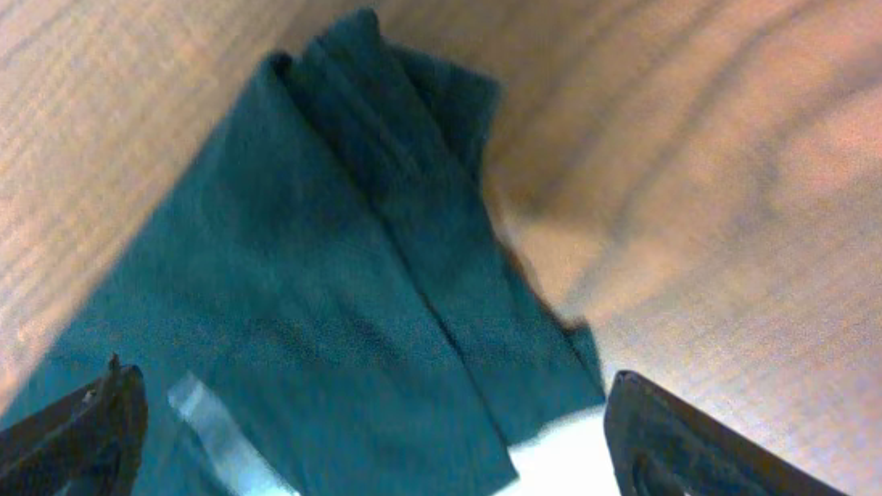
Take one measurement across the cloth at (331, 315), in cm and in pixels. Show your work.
Physical size: about 14.0 cm
Endpoints: (167, 194), (509, 447)
Size in the image = sqrt((509 - 167)^2 + (447 - 194)^2) = 425 px
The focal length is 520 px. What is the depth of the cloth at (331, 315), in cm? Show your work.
Distance from the camera = focal length * physical size / size in the image = 520 * 14.0 / 425 = 17.1 cm
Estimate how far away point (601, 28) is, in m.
0.148
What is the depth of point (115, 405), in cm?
8.4
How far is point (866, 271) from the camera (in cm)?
13.4
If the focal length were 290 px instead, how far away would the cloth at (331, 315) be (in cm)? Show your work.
Distance from the camera = focal length * physical size / size in the image = 290 * 14.0 / 425 = 9.6 cm
